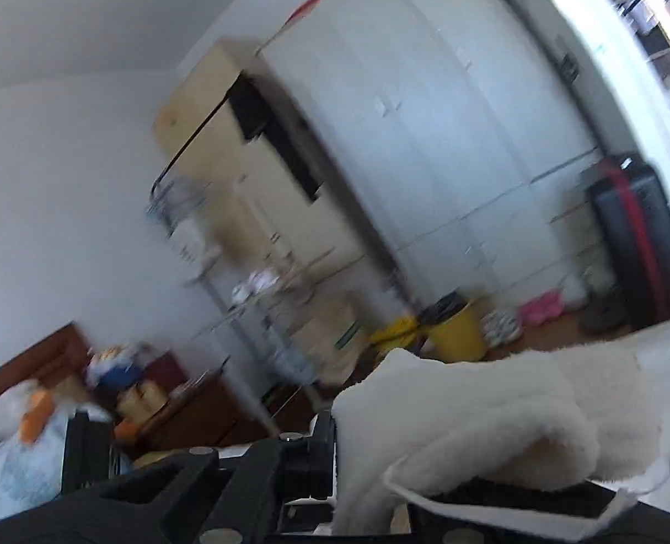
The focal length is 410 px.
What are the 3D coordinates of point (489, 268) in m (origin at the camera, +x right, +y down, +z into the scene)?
(0.682, -0.027, 1.742)

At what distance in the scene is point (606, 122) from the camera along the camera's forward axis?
110.9cm

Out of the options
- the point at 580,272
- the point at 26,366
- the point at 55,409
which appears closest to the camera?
the point at 55,409

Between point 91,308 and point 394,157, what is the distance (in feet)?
5.07

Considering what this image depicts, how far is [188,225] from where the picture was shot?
2016mm

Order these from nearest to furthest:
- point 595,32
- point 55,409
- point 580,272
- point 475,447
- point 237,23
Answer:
point 475,447 → point 595,32 → point 55,409 → point 580,272 → point 237,23

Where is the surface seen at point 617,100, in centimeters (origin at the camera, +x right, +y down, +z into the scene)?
(74.5, -49.4, 84.9)

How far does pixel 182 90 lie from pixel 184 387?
1.73m

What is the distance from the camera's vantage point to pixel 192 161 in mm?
2295

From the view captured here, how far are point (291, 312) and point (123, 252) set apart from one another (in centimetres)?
96.5

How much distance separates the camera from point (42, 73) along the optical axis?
1.84 metres

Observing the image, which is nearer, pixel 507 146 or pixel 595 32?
pixel 595 32

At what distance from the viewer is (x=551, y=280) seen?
1649mm

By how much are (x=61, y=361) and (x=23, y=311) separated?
0.30m

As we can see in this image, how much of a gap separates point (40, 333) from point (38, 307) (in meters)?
0.12

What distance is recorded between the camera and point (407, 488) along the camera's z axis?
0.07 meters

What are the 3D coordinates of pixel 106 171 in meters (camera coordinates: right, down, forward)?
(-1.290, -0.616, 2.057)

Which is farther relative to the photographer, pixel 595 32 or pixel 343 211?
pixel 343 211

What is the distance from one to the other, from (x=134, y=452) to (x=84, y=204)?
1320 mm

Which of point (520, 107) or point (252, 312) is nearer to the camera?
point (520, 107)

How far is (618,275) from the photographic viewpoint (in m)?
0.87

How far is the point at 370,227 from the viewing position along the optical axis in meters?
1.98

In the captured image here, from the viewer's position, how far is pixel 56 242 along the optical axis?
66.48 inches
